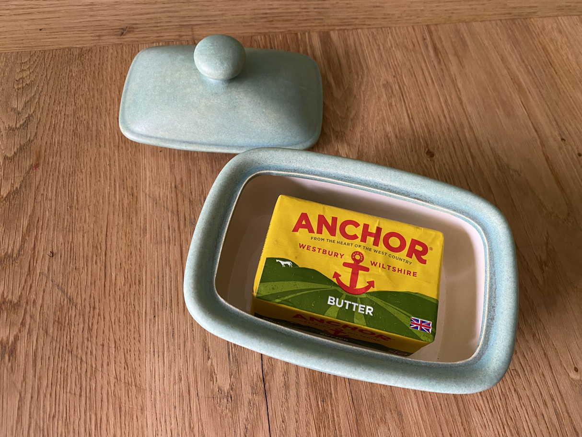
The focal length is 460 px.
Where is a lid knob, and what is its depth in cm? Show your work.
Pixel: (219, 57)
Endpoints: (193, 54), (245, 59)
Apparent span = √((245 - 193)² + (59 - 54)²) = 52 px
Actual span ≈ 3.5 cm
Distance = focal length × actual span / apparent span = 460 × 3.5 / 52 = 31.0 cm
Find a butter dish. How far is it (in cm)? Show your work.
Pixel: (375, 194)
Endpoints: (198, 222), (517, 311)
Apparent span = √((517 - 198)² + (311 - 222)²) = 331 px
Actual span ≈ 20.1 cm
Distance = focal length × actual span / apparent span = 460 × 20.1 / 331 = 27.9 cm
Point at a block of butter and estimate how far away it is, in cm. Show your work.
Pixel: (350, 276)
Endpoints: (262, 251), (437, 301)
Apparent span = √((437 - 262)² + (301 - 251)²) = 182 px
Actual span ≈ 10.7 cm
Distance = focal length × actual span / apparent span = 460 × 10.7 / 182 = 27.0 cm
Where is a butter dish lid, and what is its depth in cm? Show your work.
Pixel: (222, 98)
Endpoints: (122, 96), (321, 100)
Apparent span = √((321 - 122)² + (100 - 96)²) = 199 px
Actual span ≈ 14.5 cm
Distance = focal length × actual span / apparent span = 460 × 14.5 / 199 = 33.5 cm
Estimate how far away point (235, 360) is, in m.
0.308
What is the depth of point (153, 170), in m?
0.352
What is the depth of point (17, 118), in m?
0.367
